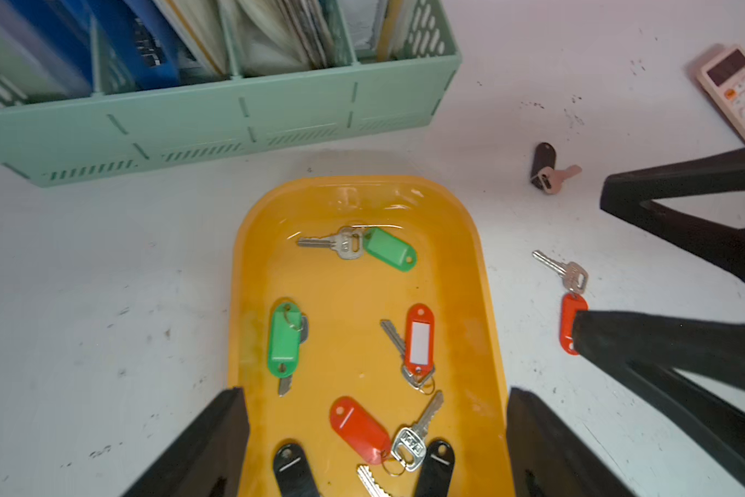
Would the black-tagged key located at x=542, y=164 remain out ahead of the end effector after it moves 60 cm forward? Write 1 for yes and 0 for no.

0

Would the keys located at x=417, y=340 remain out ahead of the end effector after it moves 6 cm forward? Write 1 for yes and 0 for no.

1

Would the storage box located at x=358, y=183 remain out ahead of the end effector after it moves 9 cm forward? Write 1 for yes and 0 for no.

1

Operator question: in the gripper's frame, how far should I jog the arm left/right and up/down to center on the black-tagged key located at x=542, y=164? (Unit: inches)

6.6 in right and 1.7 in down

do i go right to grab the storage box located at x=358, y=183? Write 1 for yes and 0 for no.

0

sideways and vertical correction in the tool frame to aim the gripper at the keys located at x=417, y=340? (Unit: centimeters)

3.4 cm right and 13.0 cm down

